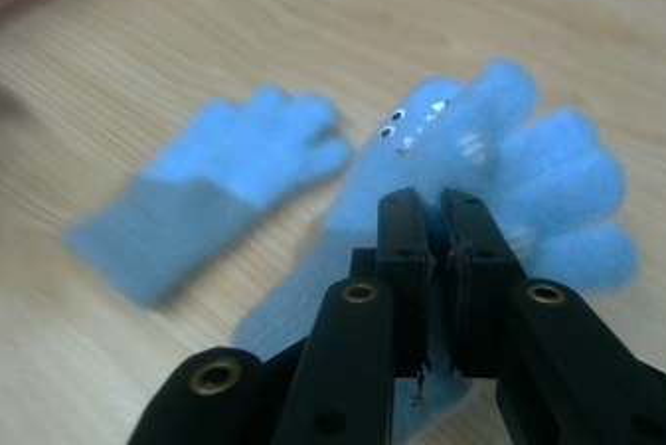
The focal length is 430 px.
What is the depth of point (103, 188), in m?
0.22
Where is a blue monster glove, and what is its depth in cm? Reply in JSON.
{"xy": [255, 149], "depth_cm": 20.8}
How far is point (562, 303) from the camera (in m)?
0.07
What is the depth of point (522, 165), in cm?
10.5
